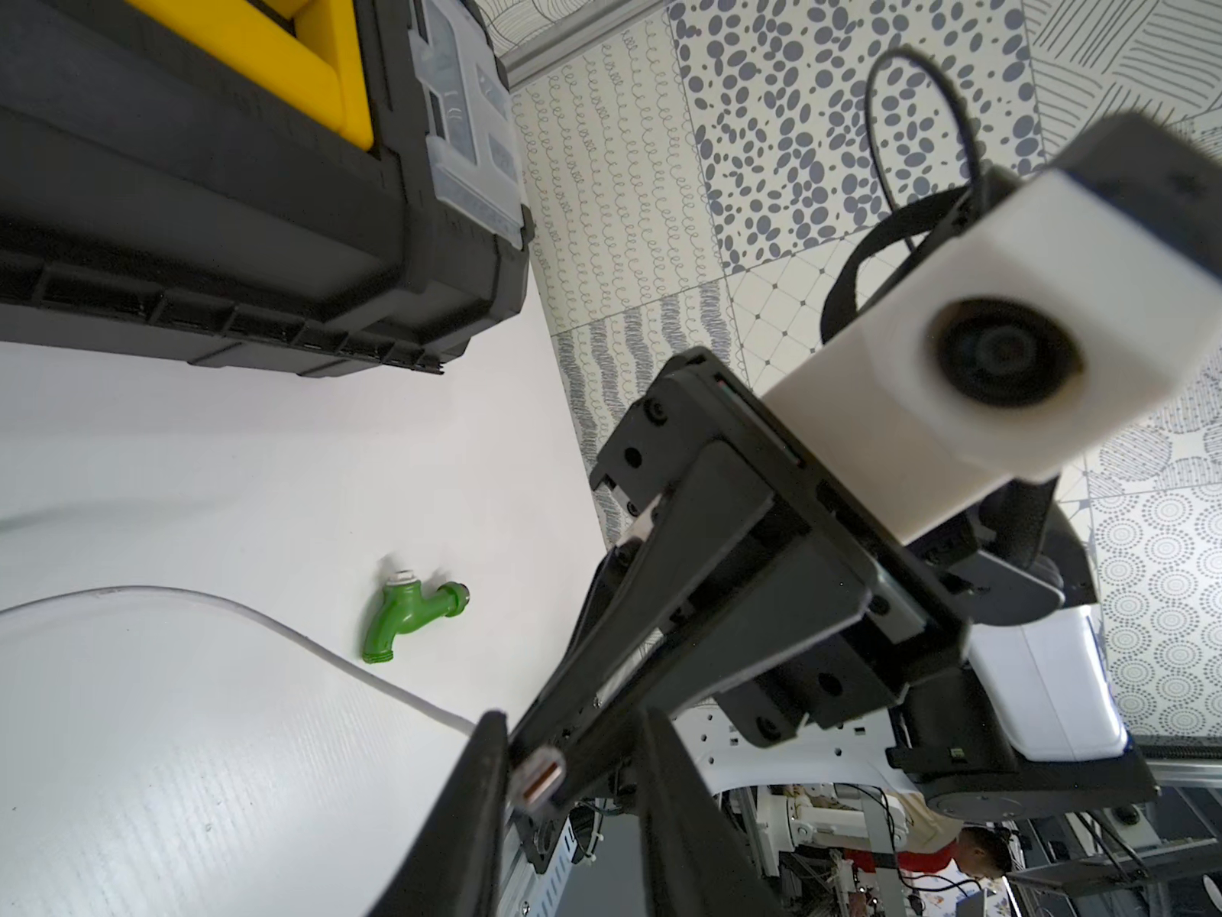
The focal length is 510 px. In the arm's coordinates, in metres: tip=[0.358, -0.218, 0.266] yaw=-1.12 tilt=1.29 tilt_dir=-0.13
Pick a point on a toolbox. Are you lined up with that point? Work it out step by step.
Toolbox: at (137, 176)
Where the gripper would land if lowered straight down: (544, 736)
Offset right in the picture ≈ -0.067 m
Offset up in the picture ≈ 0.125 m
Picture right, in the arm's axes = (cos(yaw), sin(yaw)) = (cos(-1.12), sin(-1.12)) = (0.436, -0.900)
Picture up, in the arm's axes = (-sin(yaw), cos(yaw)) = (0.900, 0.436)
Move = offset right * picture right + offset up * picture up = -0.067 * (0.436, -0.900) + 0.125 * (0.900, 0.436) = (0.083, 0.115) m
Target = tip + move = (0.358, -0.218) + (0.083, 0.115) = (0.441, -0.103) m
Distance to move = sqrt(0.083^2 + 0.115^2) = 0.142 m
Lined up (within 0.02 m)? 0.142 >= 0.02, so no
